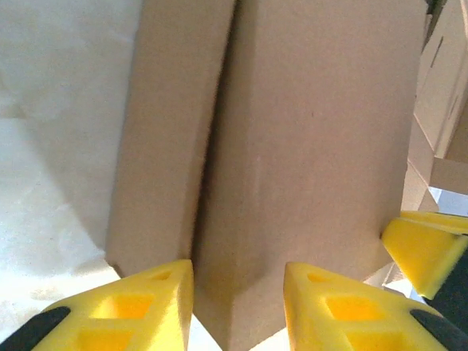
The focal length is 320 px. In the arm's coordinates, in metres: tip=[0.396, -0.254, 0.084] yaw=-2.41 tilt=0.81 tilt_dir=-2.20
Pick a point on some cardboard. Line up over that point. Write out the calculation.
Cardboard: at (306, 171)
Where the gripper would land: (238, 276)
Offset right in the image ≈ 0.037 m
Offset up in the image ≈ 0.025 m
Image right, in the arm's axes = (cos(yaw), sin(yaw)) = (cos(-2.41), sin(-2.41)) = (-0.744, -0.668)
Image up, in the arm's axes = (-sin(yaw), cos(yaw)) = (0.668, -0.744)
Move = offset right × image right + offset up × image up = 0.037 × (-0.744, -0.668) + 0.025 × (0.668, -0.744) = (-0.011, -0.043) m
Goal = tip + move = (0.396, -0.254) + (-0.011, -0.043) = (0.385, -0.297) m
Distance to move = √((-0.011)² + (-0.043)²) = 0.044 m
Lined up before moving (within 0.02 m)? 0.044 ≥ 0.02, so no
